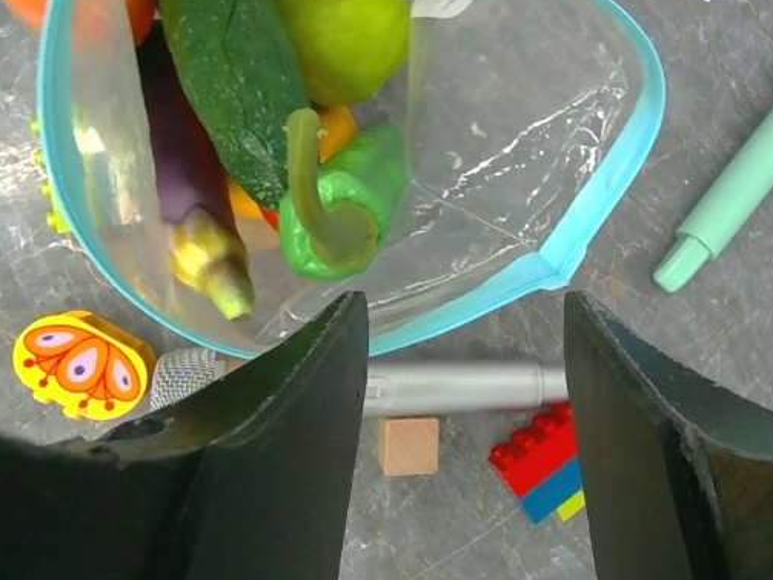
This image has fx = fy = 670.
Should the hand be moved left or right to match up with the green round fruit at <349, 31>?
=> left
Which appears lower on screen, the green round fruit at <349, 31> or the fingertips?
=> the fingertips
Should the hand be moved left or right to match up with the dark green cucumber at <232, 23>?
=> left
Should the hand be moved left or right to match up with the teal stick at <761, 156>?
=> right
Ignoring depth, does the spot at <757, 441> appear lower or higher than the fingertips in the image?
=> lower
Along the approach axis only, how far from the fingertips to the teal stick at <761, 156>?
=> 23.8 centimeters
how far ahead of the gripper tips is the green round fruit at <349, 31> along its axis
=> 15.6 centimeters
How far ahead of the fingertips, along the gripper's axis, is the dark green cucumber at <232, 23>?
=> 9.9 centimeters
